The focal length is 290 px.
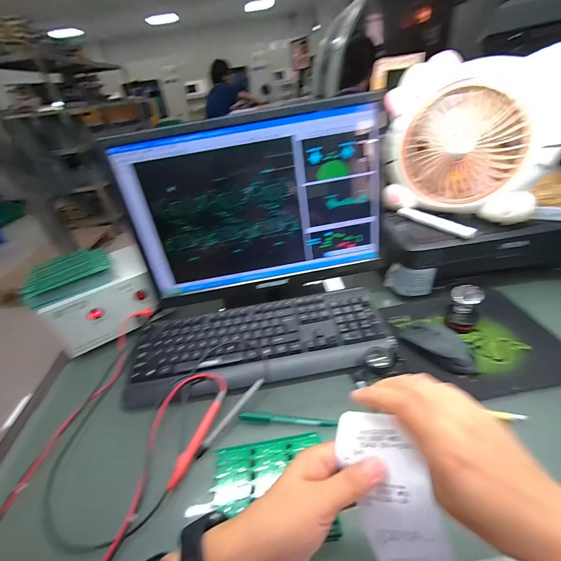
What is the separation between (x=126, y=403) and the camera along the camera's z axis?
446mm

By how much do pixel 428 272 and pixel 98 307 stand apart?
62.4 centimetres

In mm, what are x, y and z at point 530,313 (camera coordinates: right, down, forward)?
(461, 62, 530)

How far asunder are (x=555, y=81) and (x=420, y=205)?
9.47 inches

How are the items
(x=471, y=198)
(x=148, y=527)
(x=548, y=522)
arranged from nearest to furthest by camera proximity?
1. (x=548, y=522)
2. (x=148, y=527)
3. (x=471, y=198)

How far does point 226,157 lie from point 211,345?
315 mm

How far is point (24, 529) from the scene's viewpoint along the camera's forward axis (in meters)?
0.33

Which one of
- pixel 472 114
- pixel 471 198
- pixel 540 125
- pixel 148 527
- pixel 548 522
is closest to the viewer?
pixel 548 522

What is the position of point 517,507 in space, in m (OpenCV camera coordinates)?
(0.141, 0.135, 0.171)

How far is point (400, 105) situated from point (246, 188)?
0.33 m

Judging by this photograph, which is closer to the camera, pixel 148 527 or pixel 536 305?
pixel 148 527

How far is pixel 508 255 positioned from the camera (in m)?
0.55

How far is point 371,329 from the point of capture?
48.1cm

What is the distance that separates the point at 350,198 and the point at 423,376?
336 mm

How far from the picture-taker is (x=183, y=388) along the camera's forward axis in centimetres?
43.8

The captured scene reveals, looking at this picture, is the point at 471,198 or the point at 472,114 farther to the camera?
the point at 471,198

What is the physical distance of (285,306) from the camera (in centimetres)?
54.0

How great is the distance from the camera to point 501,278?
586 mm

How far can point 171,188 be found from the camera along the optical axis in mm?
469

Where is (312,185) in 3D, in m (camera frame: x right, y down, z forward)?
(0.054, -0.160, 0.482)

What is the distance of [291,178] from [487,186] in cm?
34.2

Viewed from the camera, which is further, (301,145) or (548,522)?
(301,145)

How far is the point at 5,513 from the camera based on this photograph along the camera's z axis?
0.35 metres
